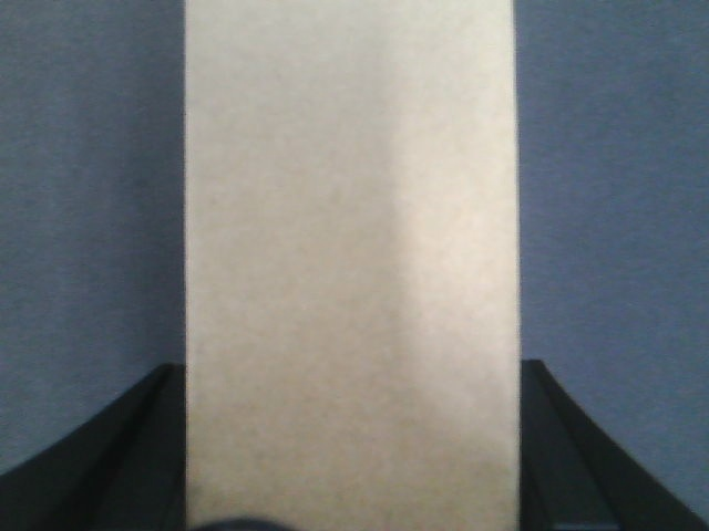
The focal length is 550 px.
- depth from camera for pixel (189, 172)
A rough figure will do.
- Looks like 9 centimetres.
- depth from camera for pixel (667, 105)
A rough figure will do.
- Looks like 28 centimetres.
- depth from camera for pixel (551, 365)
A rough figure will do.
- Looks like 28 centimetres.
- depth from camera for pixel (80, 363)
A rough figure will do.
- Looks like 26 centimetres.
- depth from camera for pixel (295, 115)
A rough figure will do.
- Looks like 8 centimetres.
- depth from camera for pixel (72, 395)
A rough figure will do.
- Looks like 27 centimetres.
